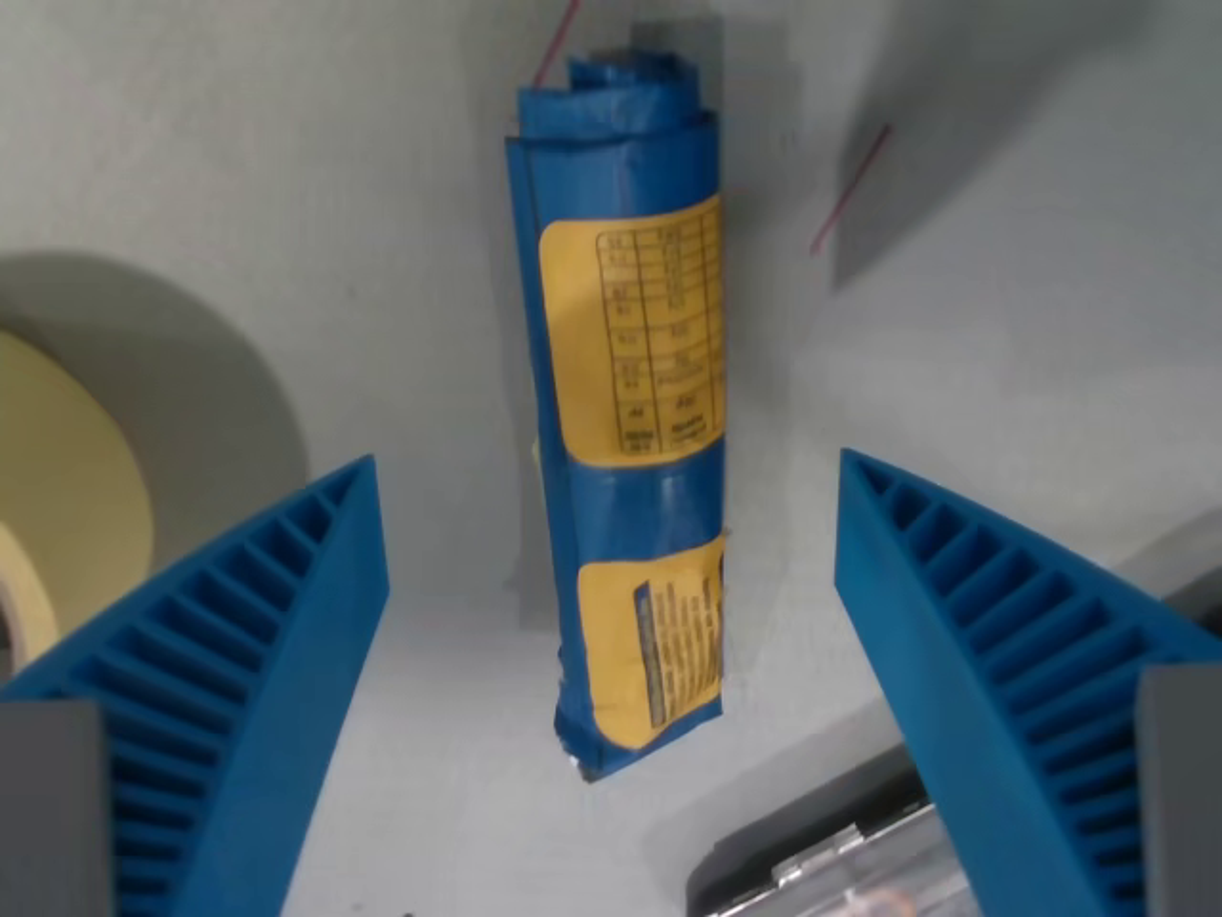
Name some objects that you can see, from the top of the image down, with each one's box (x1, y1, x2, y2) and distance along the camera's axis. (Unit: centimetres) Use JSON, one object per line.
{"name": "blue wrapped package", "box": [508, 52, 726, 779], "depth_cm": 19.8}
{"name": "masking tape roll", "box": [0, 332, 153, 669], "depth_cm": 23.0}

